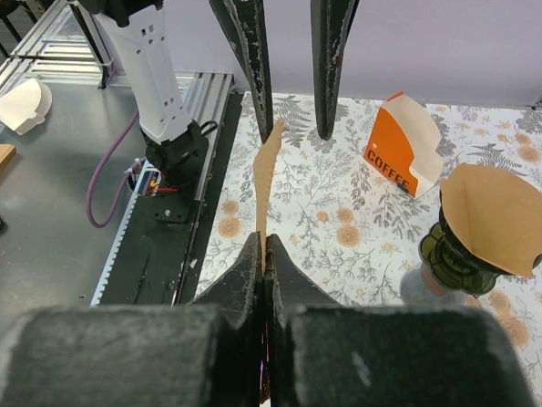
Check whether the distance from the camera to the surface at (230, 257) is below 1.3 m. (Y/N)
Y
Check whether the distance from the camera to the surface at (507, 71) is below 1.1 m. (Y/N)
Y
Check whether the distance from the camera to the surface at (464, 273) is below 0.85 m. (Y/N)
Y
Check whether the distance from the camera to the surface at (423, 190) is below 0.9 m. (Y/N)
Y
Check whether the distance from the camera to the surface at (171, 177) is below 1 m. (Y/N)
Y
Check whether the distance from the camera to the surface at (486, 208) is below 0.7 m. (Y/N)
Y
